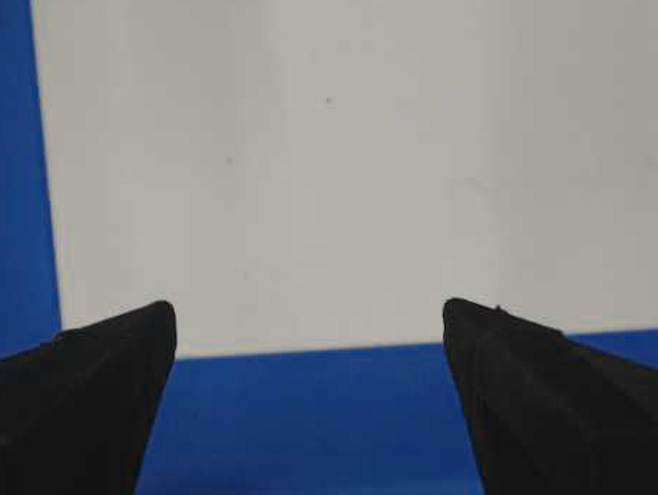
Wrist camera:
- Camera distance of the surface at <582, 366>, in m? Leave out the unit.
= 0.112
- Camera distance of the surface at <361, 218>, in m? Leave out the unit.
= 0.291
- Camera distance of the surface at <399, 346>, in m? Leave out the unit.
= 0.299
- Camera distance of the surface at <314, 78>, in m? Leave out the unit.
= 0.285
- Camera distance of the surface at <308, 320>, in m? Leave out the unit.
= 0.293
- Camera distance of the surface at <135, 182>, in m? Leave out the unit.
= 0.283
